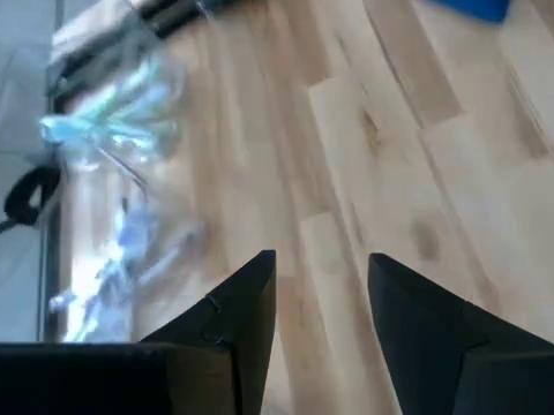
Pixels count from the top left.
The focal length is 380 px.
Question: How much distance separates the camera from the spot at pixel (396, 315)? Reply in plain English.
Answer: From where the picture was taken, the spot at pixel (396, 315) is about 3.3 inches away.

Question: Out of the spot at pixel (229, 59) and the spot at pixel (442, 270), which one is the farther away? Reply in plain English.
Answer: Of the spot at pixel (229, 59) and the spot at pixel (442, 270), the one farther from the camera is the spot at pixel (229, 59).

Question: The spot at pixel (209, 61) is how far from the camera? Reply in plain English.
Answer: In camera coordinates, the spot at pixel (209, 61) has a depth of 20.3 inches.

Question: which is deeper the spot at pixel (446, 196) or the spot at pixel (356, 117)
Reply in plain English.
Answer: Of the spot at pixel (446, 196) and the spot at pixel (356, 117), the one with the larger depth is the spot at pixel (356, 117).

Question: So how far away from us is the spot at pixel (322, 50) in this picture? Reply in plain English.
Answer: The range from the camera to the spot at pixel (322, 50) is 16.8 inches.

Question: How far is the spot at pixel (356, 117) from the spot at pixel (446, 196)? Reply in plain English.
Answer: In the real scene, the spot at pixel (356, 117) and the spot at pixel (446, 196) are separated by 4.9 inches, point to point.

